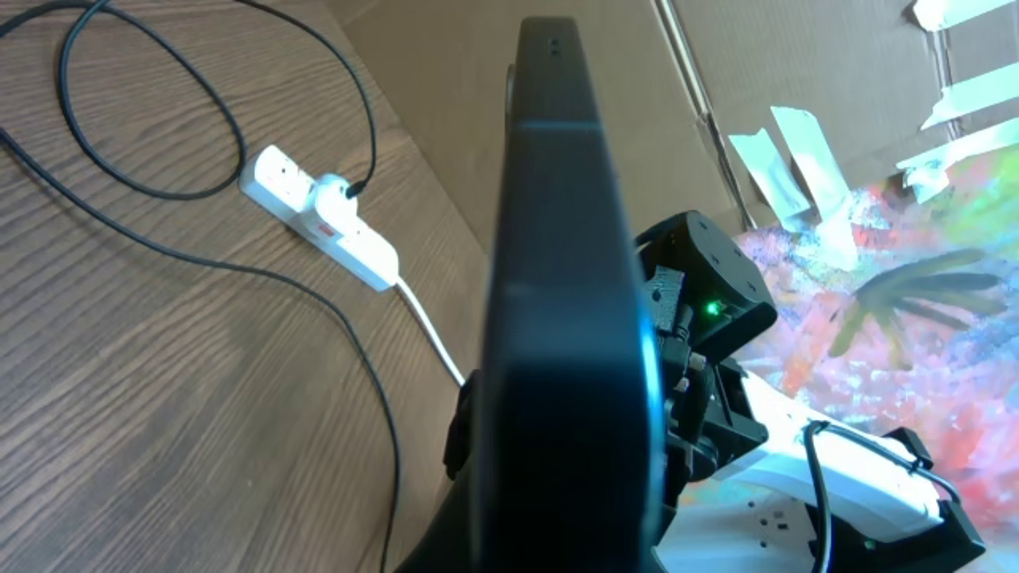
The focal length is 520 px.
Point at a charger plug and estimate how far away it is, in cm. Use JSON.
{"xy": [309, 204], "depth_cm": 52.2}
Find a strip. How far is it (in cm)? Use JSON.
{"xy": [975, 94], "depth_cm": 72.3}
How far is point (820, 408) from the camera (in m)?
1.05
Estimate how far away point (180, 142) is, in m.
0.46
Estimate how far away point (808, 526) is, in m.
0.43
